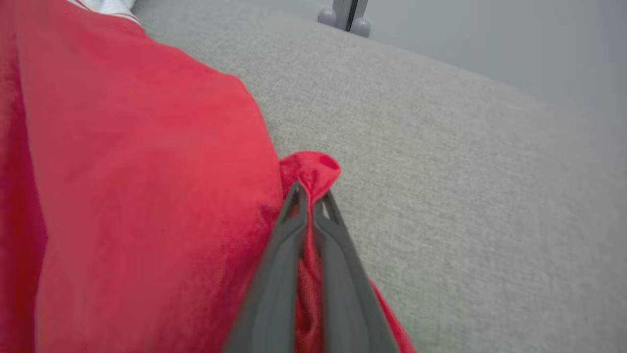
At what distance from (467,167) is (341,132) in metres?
0.09

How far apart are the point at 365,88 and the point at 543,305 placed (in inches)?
6.56

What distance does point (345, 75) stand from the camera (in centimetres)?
18.5

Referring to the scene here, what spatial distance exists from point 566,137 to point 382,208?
189mm

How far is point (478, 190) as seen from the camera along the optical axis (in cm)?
14.6

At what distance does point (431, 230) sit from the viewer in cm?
12.8

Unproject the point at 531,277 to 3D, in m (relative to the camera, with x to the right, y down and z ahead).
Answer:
(0.116, 0.056, 0.122)

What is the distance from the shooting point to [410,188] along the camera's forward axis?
0.455 feet

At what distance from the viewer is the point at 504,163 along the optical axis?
16.0cm

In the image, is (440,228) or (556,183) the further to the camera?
(556,183)

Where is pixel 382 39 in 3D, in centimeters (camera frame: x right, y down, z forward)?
(14.0, -26.9, 47.8)

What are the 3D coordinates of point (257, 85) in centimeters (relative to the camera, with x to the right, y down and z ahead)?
(-3.8, -6.1, 16.5)

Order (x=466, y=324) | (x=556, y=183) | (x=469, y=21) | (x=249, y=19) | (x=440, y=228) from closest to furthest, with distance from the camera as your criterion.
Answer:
(x=466, y=324) → (x=440, y=228) → (x=556, y=183) → (x=249, y=19) → (x=469, y=21)

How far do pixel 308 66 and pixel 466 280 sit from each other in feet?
0.56

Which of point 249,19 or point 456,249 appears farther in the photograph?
point 249,19

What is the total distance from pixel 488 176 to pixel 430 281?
8.5 centimetres

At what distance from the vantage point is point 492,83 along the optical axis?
21.9 cm

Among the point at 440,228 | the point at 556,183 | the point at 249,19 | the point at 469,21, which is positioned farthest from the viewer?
the point at 469,21

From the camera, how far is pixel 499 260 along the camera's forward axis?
0.12 metres

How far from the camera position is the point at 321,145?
0.477 ft

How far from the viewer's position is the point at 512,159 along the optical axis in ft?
0.54

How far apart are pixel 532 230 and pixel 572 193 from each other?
0.06 m
